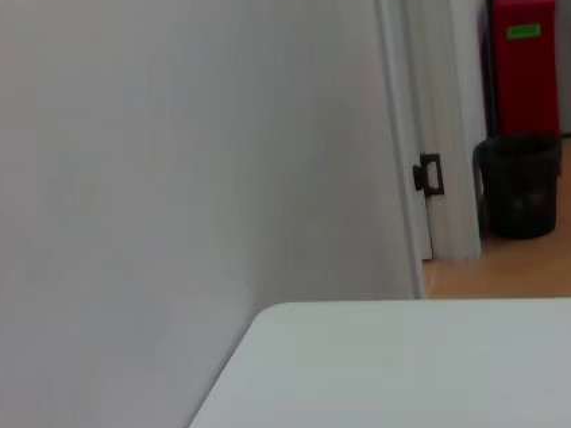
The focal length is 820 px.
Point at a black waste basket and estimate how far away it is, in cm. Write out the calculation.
Location: (520, 165)
Edge pixels: (518, 137), (518, 238)
Apparent size = 238 - 137 = 101 px
Actual size: about 30.4 cm
Distance from the camera = focal length * actual size / apparent size = 820 * 30.4 / 101 = 246.8 cm
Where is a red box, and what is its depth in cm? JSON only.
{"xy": [525, 39], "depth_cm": 264.3}
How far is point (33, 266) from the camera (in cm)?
47.1
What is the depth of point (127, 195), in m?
0.576
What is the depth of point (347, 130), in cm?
115.3
